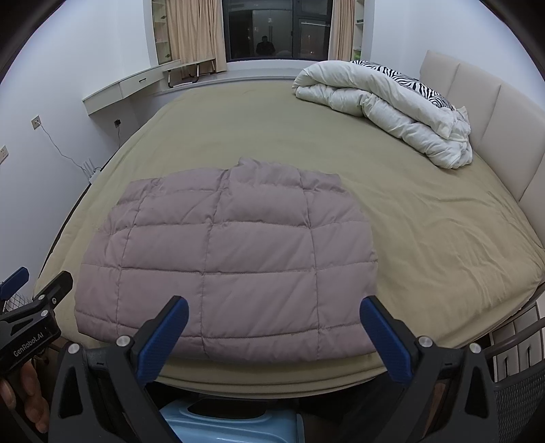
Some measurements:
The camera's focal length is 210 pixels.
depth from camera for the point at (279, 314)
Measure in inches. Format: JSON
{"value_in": 10.0}
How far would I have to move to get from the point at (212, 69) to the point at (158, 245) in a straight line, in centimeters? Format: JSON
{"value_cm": 337.2}
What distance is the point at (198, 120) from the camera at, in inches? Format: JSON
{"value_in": 31.9}
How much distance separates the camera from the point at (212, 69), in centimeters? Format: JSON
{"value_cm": 234.8}
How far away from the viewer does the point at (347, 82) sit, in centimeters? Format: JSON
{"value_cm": 76.6}
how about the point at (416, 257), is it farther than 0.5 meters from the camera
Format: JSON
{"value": false}
